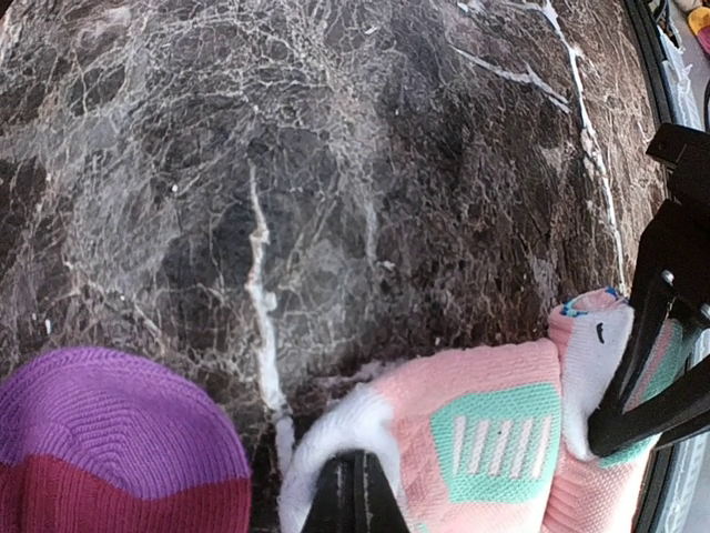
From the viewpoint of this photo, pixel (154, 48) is 93 mm away.
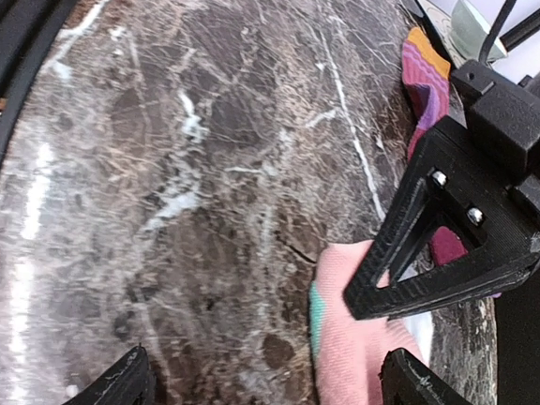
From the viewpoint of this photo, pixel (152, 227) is 128 mm away.
